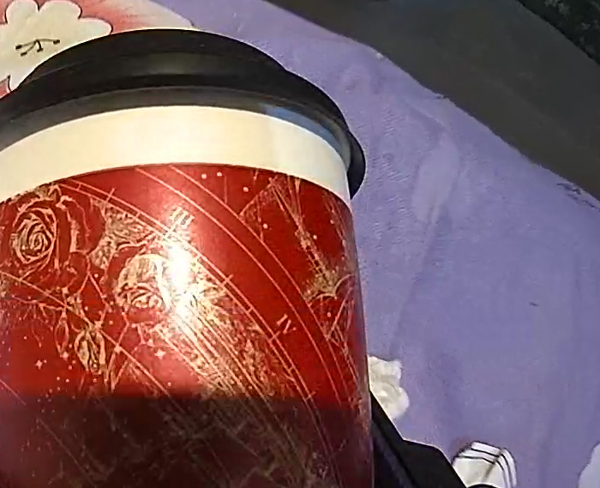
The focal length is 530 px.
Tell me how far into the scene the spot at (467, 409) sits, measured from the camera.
Roughly 23.5 centimeters.

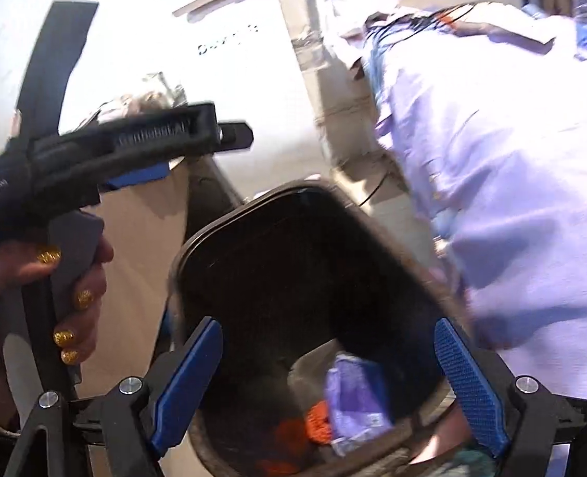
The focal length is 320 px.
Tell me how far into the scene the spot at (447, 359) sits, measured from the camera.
Roughly 9.6 centimeters.

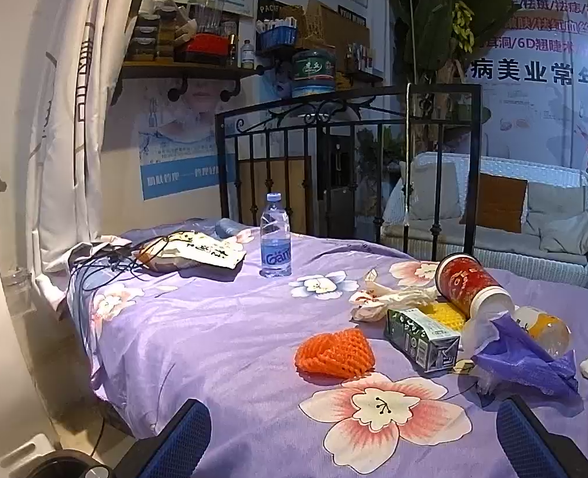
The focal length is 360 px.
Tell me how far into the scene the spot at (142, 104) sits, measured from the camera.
Roughly 142.0 centimeters.

